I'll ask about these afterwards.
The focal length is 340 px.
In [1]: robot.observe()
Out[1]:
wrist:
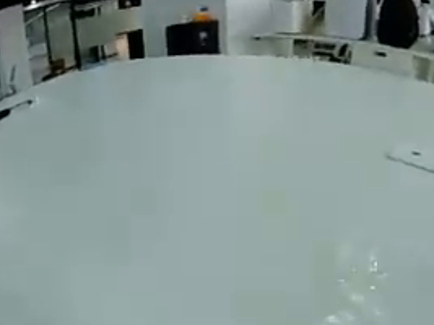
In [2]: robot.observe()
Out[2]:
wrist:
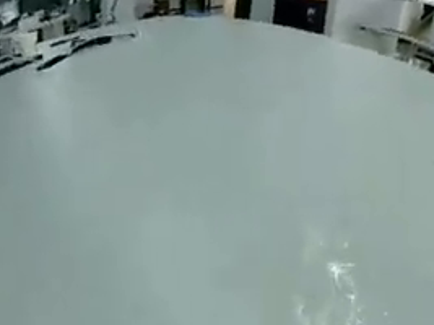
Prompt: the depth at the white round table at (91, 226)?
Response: 23.8 cm

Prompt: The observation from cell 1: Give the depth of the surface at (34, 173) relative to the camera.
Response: 38.4 cm

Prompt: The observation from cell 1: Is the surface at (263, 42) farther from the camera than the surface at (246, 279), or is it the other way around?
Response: the surface at (263, 42)

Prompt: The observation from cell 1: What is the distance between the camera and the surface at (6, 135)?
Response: 62.0 cm

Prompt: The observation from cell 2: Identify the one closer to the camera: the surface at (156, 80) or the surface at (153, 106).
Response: the surface at (153, 106)

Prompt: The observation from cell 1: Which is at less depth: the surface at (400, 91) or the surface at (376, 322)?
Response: the surface at (376, 322)

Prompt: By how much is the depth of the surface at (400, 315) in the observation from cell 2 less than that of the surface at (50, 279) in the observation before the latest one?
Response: 3.8 cm

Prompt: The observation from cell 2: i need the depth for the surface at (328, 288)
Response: 18.4 cm

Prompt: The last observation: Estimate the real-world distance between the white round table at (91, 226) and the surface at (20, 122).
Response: 31.4 cm

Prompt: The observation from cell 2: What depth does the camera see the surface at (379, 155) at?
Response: 34.3 cm

